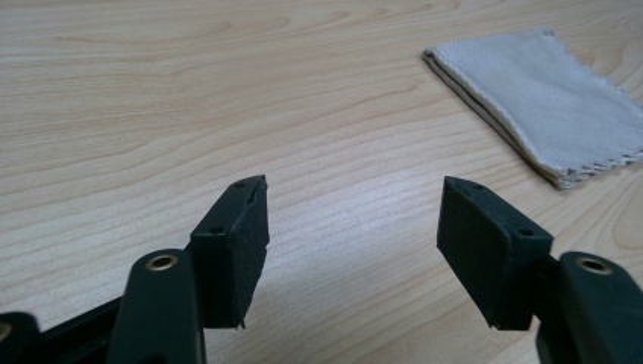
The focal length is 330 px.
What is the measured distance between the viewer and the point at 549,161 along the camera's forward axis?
0.175m

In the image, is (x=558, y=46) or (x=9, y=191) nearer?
(x=9, y=191)

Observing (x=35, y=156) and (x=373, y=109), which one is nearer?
(x=35, y=156)

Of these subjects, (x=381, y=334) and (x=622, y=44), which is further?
(x=622, y=44)

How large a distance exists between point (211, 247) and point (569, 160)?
0.642 ft

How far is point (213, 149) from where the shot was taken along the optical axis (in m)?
0.155

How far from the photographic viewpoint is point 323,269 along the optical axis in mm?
127

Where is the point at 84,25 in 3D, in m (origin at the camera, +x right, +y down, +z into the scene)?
(-0.144, -0.095, 0.198)

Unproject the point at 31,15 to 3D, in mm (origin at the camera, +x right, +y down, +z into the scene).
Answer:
(-173, -99, 195)

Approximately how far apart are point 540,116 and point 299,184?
0.539 ft

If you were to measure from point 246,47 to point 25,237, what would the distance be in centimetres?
15.1

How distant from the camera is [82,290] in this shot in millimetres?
110

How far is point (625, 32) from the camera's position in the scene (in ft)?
1.021

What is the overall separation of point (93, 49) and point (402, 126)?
181 millimetres

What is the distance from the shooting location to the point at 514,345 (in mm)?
120

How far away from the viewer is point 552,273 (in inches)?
2.57

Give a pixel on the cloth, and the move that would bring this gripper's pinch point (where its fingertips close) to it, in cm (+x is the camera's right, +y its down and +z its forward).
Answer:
(546, 103), offset (13.8, -5.9, 10.1)

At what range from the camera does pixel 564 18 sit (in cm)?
31.1
